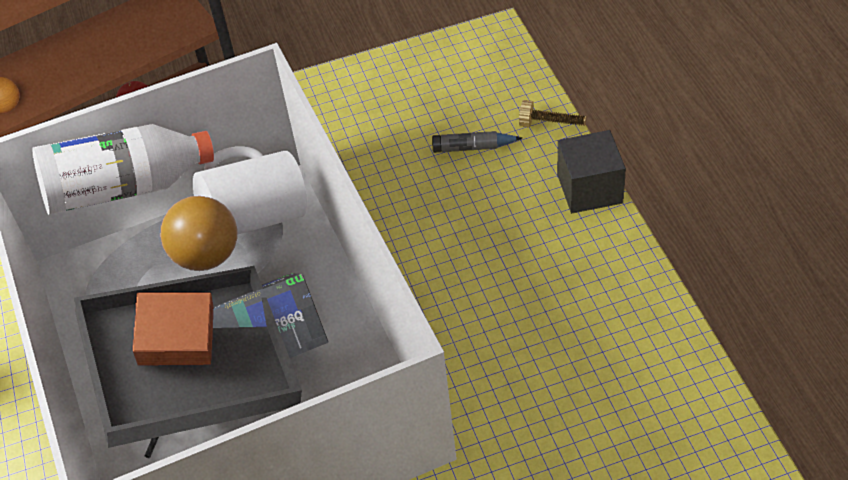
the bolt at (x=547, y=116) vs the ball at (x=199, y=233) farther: the bolt
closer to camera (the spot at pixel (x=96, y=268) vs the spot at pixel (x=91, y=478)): the spot at pixel (x=91, y=478)
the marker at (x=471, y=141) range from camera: 129cm
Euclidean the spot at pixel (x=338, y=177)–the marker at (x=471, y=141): 24cm
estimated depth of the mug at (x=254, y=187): 112cm
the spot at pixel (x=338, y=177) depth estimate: 109cm
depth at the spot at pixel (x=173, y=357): 100cm
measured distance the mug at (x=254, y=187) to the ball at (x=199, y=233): 9cm
